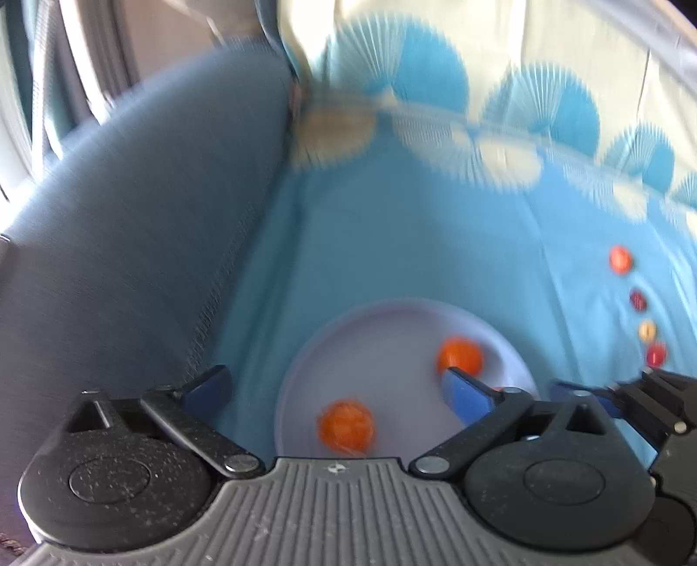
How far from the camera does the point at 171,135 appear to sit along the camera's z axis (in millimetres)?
212

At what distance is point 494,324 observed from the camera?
0.907 ft

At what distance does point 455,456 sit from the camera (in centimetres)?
6.3

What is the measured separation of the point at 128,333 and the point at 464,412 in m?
0.169

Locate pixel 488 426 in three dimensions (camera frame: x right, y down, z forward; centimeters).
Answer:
(3.9, 3.5, 7.3)

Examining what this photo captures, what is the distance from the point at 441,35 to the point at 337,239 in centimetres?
37.8

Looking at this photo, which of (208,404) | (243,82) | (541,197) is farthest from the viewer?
(541,197)

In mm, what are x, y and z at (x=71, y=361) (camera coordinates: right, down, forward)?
(-129, 34, 113)

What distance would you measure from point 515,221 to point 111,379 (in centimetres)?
43.3

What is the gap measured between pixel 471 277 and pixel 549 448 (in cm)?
27.0

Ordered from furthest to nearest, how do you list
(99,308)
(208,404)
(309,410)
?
(309,410), (99,308), (208,404)

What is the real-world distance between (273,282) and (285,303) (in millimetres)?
28

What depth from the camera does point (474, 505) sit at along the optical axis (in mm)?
46

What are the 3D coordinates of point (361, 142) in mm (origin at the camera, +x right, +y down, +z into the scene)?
(33, -224, 451)

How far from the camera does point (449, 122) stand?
0.465 metres

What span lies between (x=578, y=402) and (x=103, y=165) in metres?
0.276

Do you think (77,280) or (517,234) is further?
(517,234)

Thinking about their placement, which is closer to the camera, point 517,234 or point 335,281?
point 335,281

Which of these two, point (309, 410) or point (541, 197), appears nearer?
point (309, 410)

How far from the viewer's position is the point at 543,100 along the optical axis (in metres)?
0.405

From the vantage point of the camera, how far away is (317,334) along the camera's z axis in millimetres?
236

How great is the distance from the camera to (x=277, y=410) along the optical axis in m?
0.200

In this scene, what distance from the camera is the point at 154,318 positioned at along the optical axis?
0.562 feet
